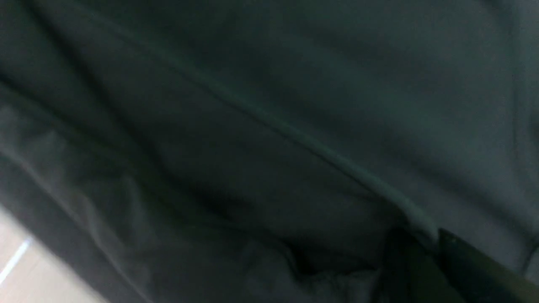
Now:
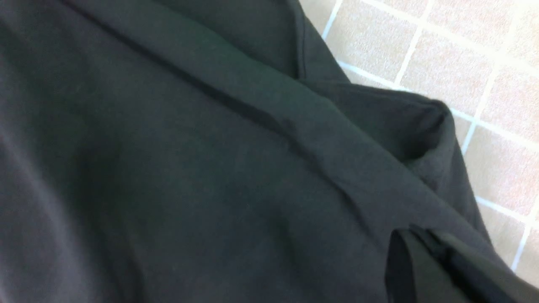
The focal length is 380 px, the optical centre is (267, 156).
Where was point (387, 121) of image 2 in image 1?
out of view
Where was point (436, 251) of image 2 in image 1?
on the gripper
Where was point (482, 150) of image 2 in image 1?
out of view
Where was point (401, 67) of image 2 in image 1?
out of view
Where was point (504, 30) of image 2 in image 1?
out of view
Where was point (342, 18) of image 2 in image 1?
out of view
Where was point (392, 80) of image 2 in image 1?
out of view
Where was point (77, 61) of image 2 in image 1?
out of view
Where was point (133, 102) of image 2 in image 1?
out of view
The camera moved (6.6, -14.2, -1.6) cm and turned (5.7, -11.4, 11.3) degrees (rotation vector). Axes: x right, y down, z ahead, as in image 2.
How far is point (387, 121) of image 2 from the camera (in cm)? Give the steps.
Match in image 1: out of view, so can't triangulate
Depth ≈ 20.6 cm
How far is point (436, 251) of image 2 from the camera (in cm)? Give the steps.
Match in image 1: it moves with the camera, so can't triangulate
Depth ≈ 10.3 cm
